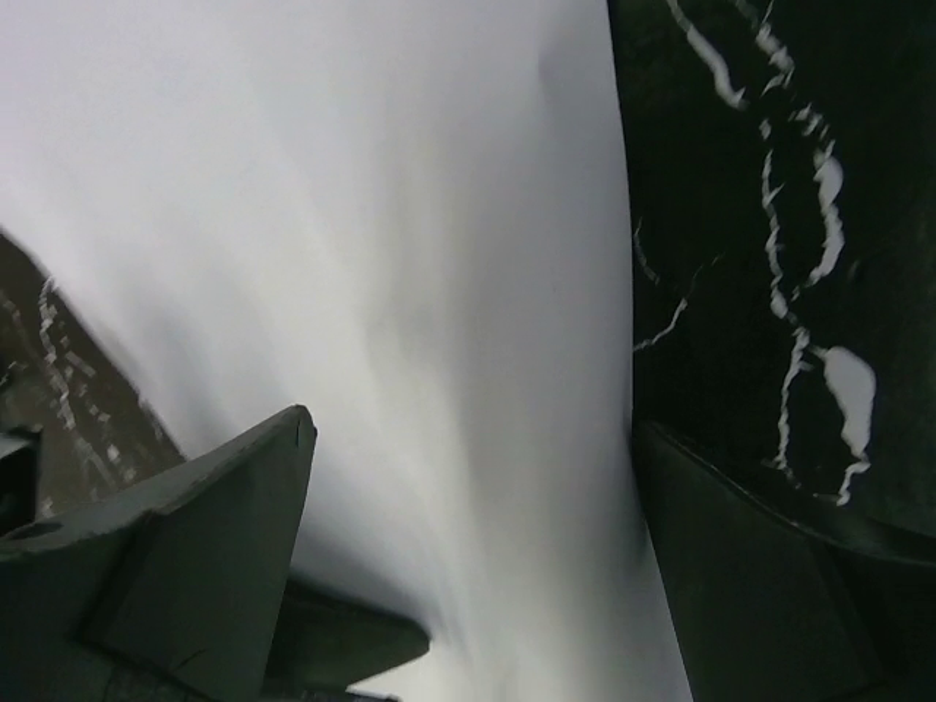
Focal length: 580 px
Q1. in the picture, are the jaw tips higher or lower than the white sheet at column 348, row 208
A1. The jaw tips are lower in the picture.

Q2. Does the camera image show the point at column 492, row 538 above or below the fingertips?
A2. In the camera image, the point at column 492, row 538 is below the fingertips.

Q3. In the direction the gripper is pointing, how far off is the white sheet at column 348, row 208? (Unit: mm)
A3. 57 millimetres in the pointing direction.

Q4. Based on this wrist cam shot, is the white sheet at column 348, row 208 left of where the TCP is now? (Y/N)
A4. Y

